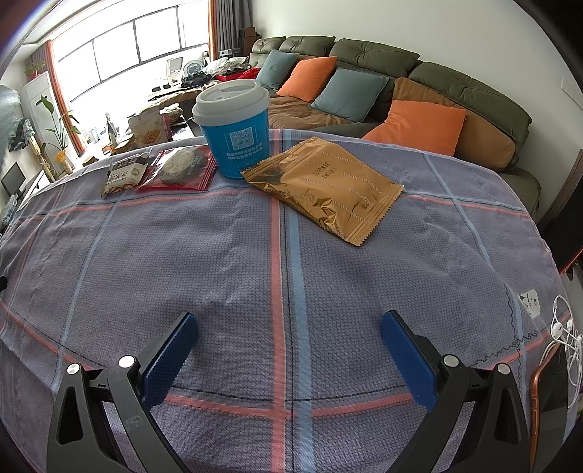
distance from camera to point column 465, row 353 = 9.5 cm
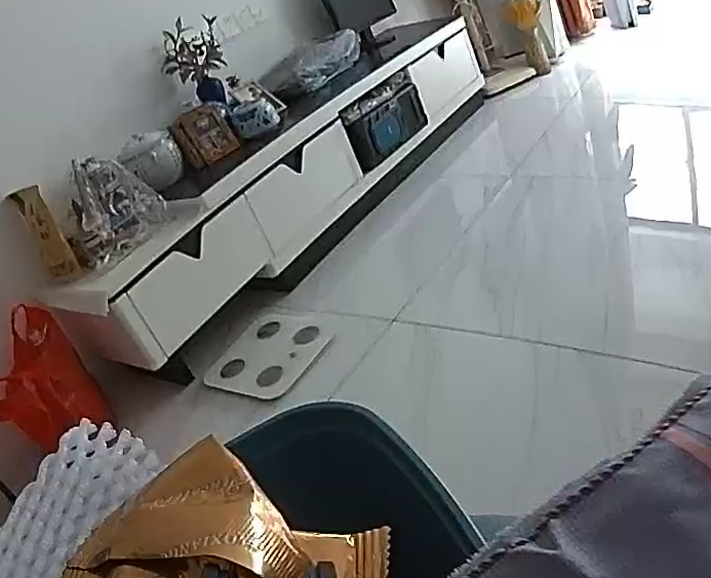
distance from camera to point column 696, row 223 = 158.1 cm
